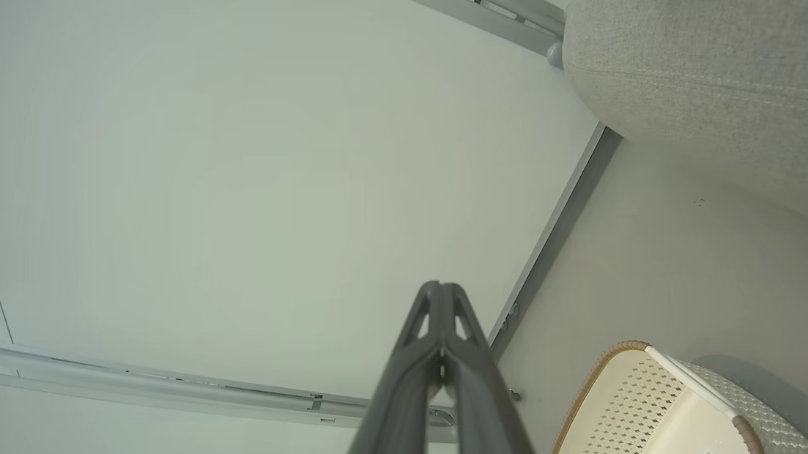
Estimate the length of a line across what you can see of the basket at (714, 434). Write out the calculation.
Real size ≈ 26.1 cm
Opposite edges: (559, 434), (800, 434)
Apparent size = 800 − 559 = 241 px
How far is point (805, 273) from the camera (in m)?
0.395
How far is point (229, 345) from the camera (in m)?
0.906
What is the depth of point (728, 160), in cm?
23.6
